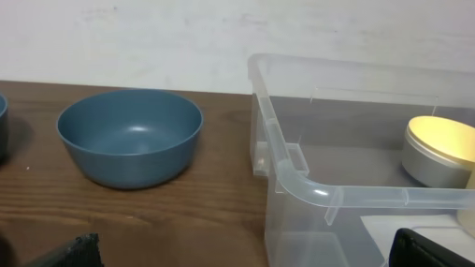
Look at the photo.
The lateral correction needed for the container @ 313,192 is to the right.
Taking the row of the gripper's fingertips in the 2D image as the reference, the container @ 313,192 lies above it.
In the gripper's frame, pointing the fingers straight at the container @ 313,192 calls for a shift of 0.044 m to the right and 0.034 m down.
